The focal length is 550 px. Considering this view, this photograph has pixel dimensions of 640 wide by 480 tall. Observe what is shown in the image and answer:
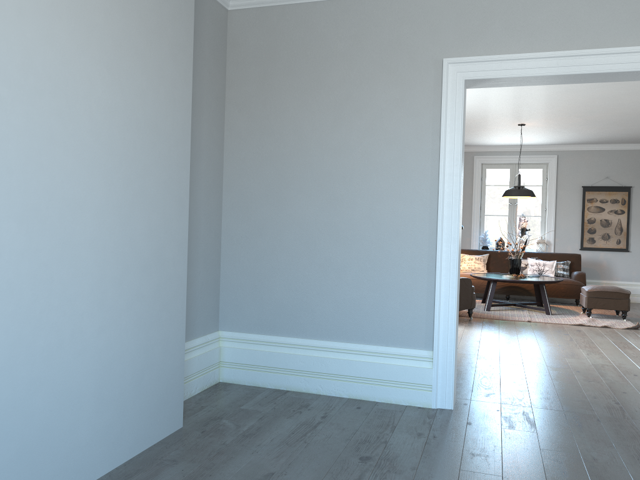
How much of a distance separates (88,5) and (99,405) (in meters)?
1.67

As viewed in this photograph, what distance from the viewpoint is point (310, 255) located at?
378 centimetres

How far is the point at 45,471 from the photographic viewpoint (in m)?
2.11

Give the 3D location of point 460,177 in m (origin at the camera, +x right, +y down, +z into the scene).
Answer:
(0.88, -0.37, 3.46)

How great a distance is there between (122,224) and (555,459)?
2379mm

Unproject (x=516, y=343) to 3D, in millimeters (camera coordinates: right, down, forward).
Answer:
(2010, 1095, 5668)

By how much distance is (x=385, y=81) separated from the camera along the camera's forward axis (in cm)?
362

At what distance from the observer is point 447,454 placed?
9.10 ft

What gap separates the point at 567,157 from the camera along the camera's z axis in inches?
391

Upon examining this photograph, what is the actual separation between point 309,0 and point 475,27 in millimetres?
1134

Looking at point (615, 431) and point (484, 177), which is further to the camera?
point (484, 177)

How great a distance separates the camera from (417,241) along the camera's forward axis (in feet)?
11.7

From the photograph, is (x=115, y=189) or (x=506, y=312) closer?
(x=115, y=189)

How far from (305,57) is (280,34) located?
26 centimetres

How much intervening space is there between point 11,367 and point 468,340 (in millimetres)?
4667

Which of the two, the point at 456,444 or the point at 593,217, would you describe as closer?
the point at 456,444

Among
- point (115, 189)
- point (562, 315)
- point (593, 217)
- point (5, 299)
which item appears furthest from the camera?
point (593, 217)

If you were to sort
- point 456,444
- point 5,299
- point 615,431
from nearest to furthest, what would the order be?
1. point 5,299
2. point 456,444
3. point 615,431

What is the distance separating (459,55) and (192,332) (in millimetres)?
2465

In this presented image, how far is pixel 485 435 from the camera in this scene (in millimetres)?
3057

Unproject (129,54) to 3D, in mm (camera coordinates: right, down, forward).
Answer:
(-861, -822, 2499)

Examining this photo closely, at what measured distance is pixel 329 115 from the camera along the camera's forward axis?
3.74m

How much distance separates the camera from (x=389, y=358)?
11.8 ft
